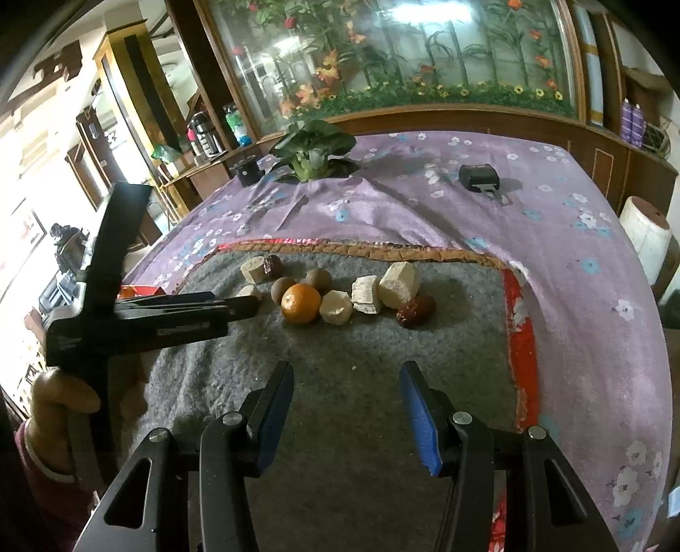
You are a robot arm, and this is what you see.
Q1. ok so the wooden cabinet located at [425, 115] and the surface at [257, 426], which one is further away from the camera in this shot
Reply in plain English.
A1. The wooden cabinet located at [425, 115], it's more distant.

Q2. What depth does the camera see the surface at [382, 366] at? Reply in plain English.
A2. 173 millimetres, roughly.

Q3. Estimate how far the surface at [420, 206] lies from the wooden cabinet located at [425, 115] in the physical scene. Reply in plain English.
A3. Around 1023 millimetres, point to point.

Q4. So which is further, the surface at [420, 206] or the surface at [162, 387]? Reply in plain English.
A4. the surface at [420, 206]

Q5. What's the distance to the surface at [442, 337] from the camera position? Reply in plain English.
A5. About 173 millimetres from the camera.

Q6. Tell me the distance from the viewpoint to the surface at [547, 209]. Reply in plain English.
A6. Its depth is about 234 millimetres.

Q7. Tell me the distance between the camera and the surface at [316, 342]. Reply in plain English.
A7. Maybe 202 millimetres.

Q8. How much distance lies between the surface at [442, 337] and the surface at [382, 366], point to point? Reply in plain English.
A8. Best guess: 46 millimetres.

